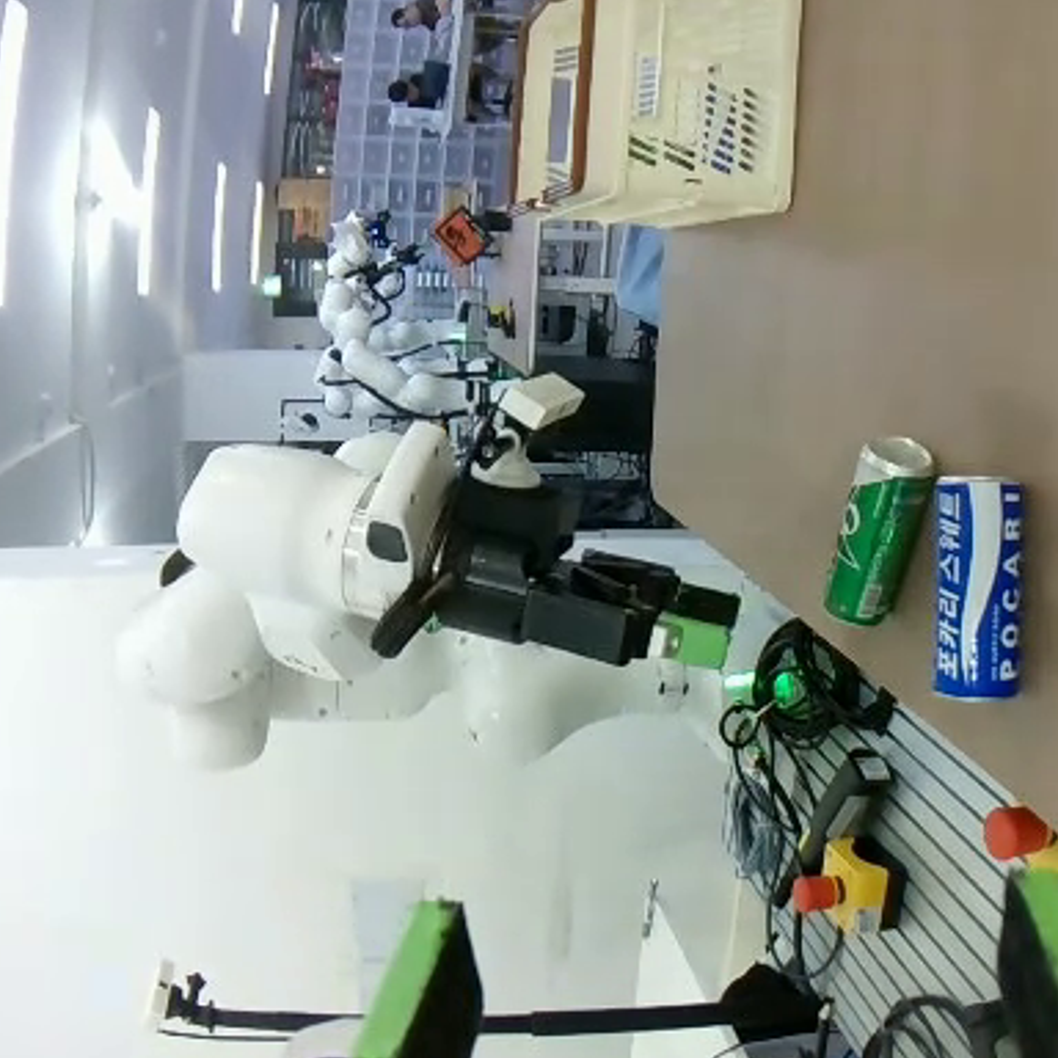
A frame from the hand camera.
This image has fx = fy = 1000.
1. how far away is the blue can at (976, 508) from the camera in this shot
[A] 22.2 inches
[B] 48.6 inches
A
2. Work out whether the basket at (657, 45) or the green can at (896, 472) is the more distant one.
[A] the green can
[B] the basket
B
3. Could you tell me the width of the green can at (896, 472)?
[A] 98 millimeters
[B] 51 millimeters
B
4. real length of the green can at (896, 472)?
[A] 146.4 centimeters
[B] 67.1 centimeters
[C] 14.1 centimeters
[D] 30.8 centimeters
C
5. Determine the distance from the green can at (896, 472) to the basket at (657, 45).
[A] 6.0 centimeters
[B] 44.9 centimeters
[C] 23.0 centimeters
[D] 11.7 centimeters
B
